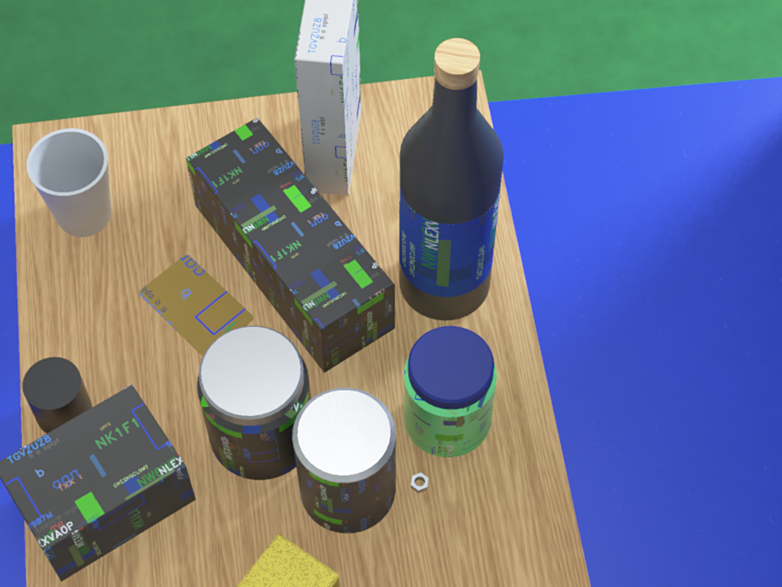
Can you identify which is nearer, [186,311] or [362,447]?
[362,447]

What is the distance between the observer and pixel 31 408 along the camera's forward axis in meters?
1.20

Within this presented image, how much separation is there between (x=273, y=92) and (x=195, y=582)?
1110mm

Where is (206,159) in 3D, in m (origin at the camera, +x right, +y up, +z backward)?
(-0.150, 0.109, -1.274)

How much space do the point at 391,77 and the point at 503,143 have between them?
2.738ft

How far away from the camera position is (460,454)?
1.22 metres

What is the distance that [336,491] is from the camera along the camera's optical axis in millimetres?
1117

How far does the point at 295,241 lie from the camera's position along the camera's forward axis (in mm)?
1235

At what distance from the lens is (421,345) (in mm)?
1160

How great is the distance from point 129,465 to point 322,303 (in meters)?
0.19

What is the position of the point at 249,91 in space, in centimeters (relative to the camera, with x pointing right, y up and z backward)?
(-19.6, 28.0, -217.0)

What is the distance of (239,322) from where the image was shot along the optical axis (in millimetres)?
1284

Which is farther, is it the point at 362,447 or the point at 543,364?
the point at 543,364

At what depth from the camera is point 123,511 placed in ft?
3.76

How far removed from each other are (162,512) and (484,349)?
0.27 meters

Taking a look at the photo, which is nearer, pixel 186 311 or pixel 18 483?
pixel 18 483

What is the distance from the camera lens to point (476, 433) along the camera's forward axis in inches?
47.06
